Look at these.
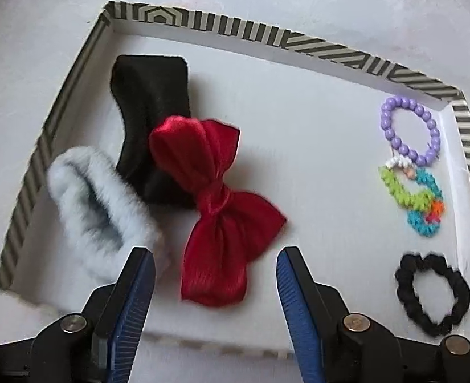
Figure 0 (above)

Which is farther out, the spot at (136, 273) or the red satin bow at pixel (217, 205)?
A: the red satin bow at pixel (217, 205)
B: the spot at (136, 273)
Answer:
A
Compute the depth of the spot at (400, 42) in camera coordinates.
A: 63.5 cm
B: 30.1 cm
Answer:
B
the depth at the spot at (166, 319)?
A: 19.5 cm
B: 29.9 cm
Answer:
A
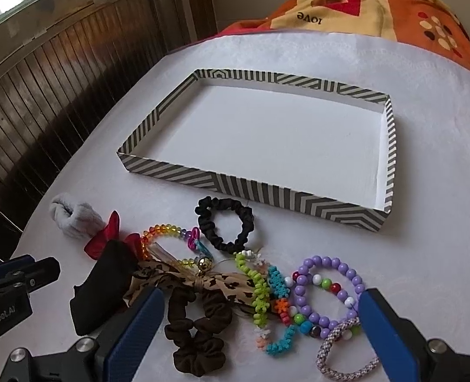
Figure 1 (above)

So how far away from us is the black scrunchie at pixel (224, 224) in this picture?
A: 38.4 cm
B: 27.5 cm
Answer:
B
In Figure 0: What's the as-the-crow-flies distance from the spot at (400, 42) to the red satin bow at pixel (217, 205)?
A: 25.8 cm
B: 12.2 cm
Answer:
A
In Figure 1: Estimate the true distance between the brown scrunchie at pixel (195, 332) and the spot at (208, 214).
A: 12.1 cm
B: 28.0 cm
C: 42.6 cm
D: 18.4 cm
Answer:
A
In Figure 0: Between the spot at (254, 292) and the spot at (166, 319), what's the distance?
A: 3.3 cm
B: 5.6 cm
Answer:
B
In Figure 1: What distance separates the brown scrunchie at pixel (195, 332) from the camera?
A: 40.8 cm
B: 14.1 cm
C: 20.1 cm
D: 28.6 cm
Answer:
C
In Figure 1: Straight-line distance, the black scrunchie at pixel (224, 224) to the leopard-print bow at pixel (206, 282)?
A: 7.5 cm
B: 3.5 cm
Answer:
A
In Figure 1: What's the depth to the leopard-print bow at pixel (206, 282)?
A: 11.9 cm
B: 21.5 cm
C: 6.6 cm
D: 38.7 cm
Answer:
B
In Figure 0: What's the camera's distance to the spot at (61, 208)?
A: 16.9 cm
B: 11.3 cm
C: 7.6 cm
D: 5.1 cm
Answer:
A
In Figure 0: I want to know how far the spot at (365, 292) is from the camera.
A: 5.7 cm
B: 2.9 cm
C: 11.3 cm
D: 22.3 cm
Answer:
D
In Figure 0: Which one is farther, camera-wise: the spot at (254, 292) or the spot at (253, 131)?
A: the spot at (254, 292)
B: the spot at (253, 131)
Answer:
B
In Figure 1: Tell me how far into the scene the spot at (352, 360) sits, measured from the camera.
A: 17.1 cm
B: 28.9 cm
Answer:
A
